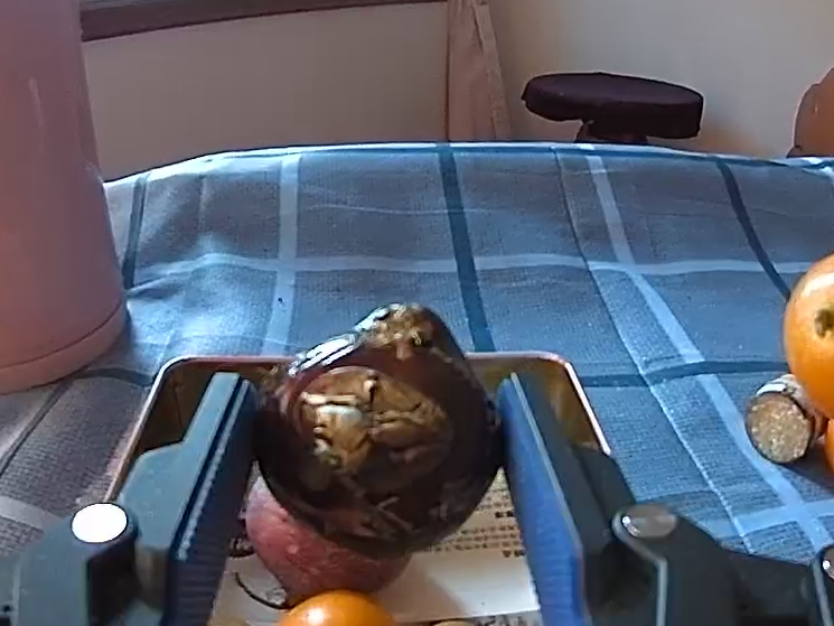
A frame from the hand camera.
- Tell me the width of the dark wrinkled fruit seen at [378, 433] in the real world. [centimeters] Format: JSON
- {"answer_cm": 4}
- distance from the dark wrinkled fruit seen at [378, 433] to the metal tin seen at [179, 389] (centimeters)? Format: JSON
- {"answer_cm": 16}
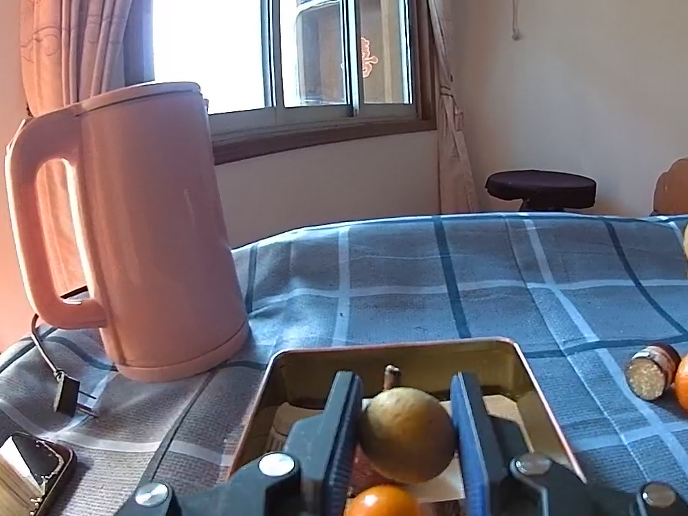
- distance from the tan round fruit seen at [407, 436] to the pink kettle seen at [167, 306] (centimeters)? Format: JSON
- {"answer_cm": 27}
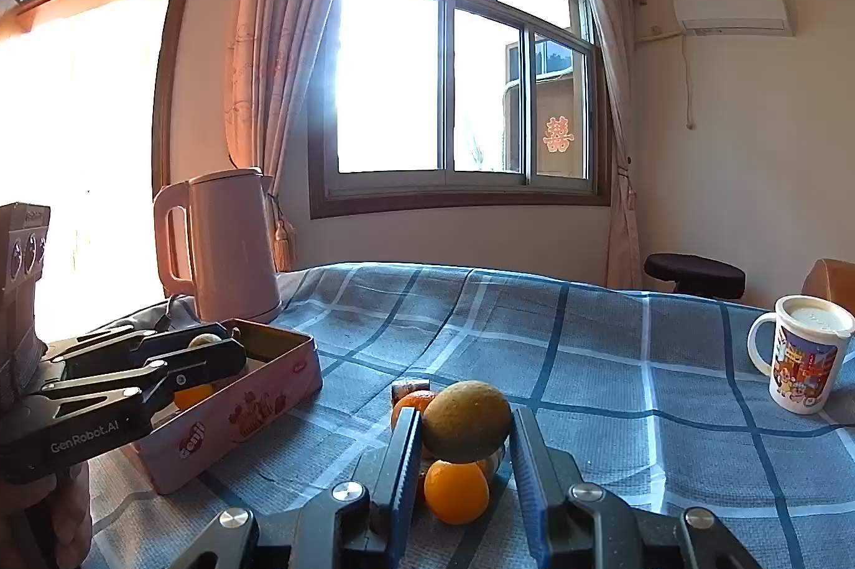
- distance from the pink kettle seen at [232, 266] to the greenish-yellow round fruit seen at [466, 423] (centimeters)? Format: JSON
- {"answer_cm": 49}
